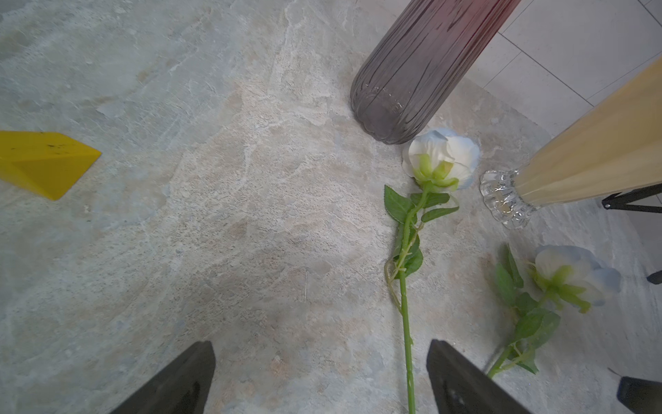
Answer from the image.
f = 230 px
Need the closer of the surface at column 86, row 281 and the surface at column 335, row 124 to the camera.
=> The surface at column 86, row 281
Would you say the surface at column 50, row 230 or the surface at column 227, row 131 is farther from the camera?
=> The surface at column 227, row 131
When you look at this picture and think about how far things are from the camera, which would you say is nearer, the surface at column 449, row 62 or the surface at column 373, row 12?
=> The surface at column 449, row 62
